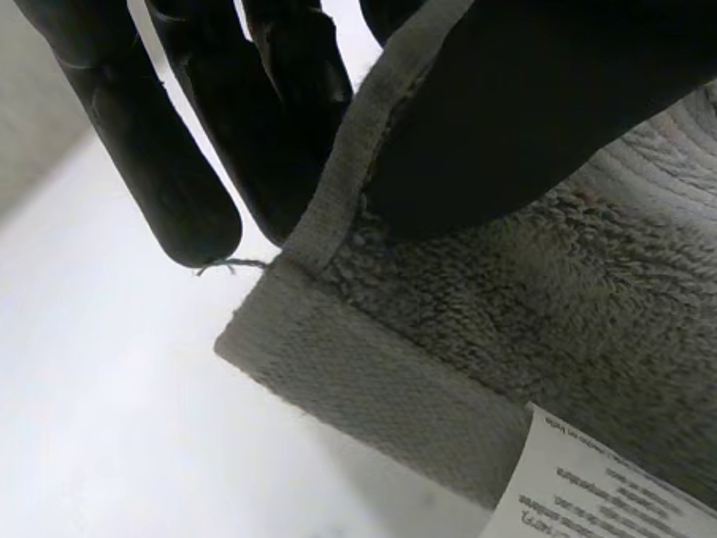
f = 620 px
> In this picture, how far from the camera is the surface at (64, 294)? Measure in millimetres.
505
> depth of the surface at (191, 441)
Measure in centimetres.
33.1
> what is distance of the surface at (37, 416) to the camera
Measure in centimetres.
42.5
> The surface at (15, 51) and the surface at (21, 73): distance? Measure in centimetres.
2.2
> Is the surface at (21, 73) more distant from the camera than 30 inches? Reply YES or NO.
NO.
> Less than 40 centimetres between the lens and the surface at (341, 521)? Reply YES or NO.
YES.
